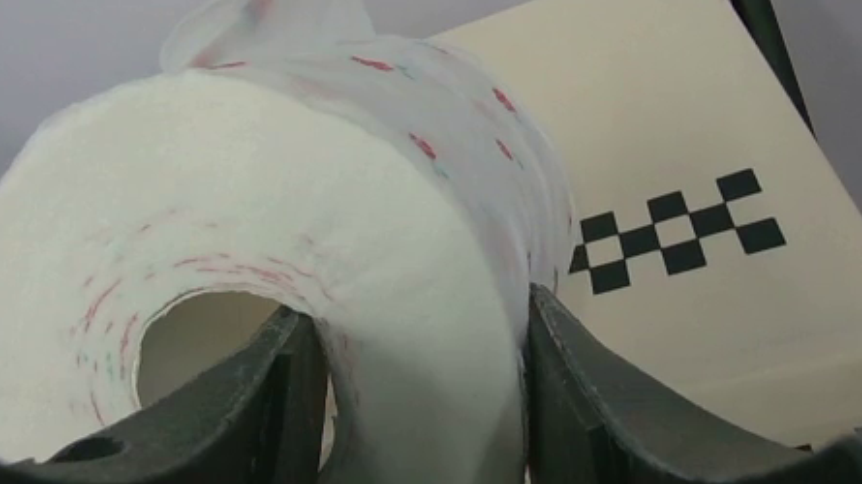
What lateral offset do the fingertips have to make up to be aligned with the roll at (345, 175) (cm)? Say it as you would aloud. One centimetre left.
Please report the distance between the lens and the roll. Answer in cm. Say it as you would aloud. Twelve centimetres.
